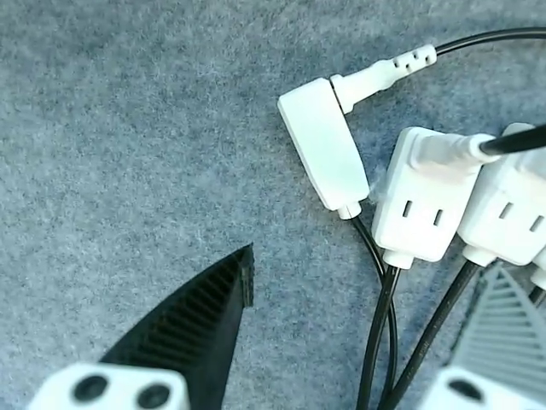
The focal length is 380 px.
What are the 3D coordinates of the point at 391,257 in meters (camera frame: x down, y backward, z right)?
(0.022, -0.171, 0.053)

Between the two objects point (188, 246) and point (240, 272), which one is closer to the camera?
point (240, 272)

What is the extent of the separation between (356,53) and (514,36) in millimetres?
63

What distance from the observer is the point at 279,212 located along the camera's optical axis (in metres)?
0.20

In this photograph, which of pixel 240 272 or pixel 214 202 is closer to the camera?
pixel 240 272

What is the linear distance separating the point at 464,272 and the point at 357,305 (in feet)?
0.17

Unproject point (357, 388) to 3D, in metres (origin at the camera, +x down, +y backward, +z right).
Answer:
(0.095, -0.204, 0.045)

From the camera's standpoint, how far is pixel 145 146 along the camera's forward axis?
204 mm

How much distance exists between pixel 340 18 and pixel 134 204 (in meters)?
0.14

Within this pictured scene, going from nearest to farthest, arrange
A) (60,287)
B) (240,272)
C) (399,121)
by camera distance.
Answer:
(240,272) → (399,121) → (60,287)

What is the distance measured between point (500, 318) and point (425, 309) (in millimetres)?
102

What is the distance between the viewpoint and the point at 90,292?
0.746 feet

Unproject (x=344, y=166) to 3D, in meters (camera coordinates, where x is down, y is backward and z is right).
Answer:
(-0.016, -0.157, 0.030)

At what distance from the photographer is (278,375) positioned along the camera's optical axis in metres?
0.21

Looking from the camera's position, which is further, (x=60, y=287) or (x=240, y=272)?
(x=60, y=287)

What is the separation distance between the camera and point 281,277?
0.20 meters

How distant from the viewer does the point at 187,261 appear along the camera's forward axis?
21.1cm

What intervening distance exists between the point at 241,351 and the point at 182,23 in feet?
0.57

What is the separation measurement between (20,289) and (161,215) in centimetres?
10.9

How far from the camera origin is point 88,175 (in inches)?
8.44

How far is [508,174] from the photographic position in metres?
0.15

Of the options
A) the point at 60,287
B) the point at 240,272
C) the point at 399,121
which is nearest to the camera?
the point at 240,272

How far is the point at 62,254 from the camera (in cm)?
22.7
